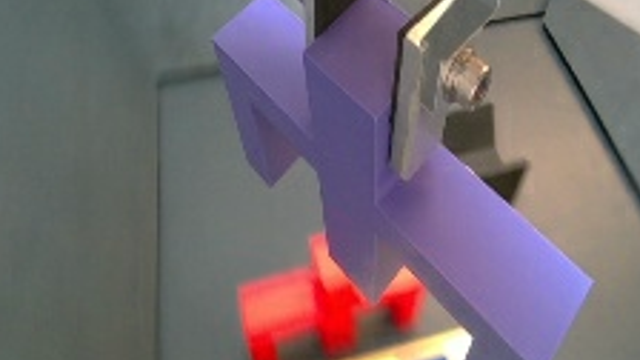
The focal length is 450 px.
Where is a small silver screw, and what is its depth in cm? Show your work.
Location: (467, 78)
Opposite edges: (444, 77), (490, 77)
Size in the image = 490 - 444 = 46 px
Physical size ≈ 1.2 cm
Depth = focal length * physical size / size in the image = 450 * 1.2 / 46 = 11.7 cm
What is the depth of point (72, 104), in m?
0.45
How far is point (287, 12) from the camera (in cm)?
20.6
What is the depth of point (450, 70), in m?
0.12
